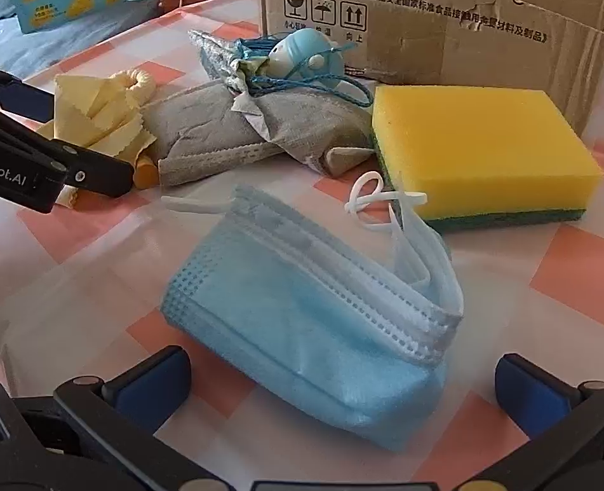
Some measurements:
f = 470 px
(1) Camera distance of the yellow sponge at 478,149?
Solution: approx. 19.1 cm
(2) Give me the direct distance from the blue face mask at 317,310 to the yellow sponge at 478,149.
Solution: approx. 10.9 cm
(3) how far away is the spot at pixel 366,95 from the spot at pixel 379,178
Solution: approx. 7.4 cm
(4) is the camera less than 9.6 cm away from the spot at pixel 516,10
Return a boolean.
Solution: false
